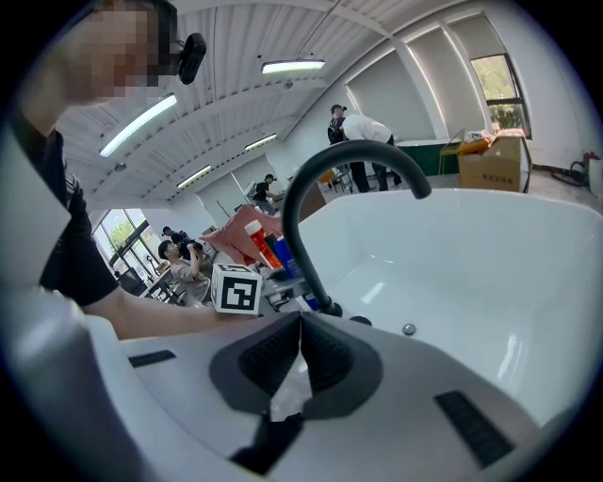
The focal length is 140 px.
Query: the depth at the point @ x=283, y=257? A rough figure will do.
Result: 0.3 m
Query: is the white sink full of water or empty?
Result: it looks empty
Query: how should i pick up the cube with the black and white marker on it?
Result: grip it gently by opposite sides
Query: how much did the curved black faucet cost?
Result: can't tell from the photo
Query: closer to camera: the surface at x=399, y=309 or the surface at x=251, y=120?
Result: the surface at x=399, y=309
Query: What's nearer the camera in this picture, the surface at x=407, y=229 or the surface at x=243, y=183?
Result: the surface at x=407, y=229
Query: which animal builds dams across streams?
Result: beavers build dams out of branches and mud.
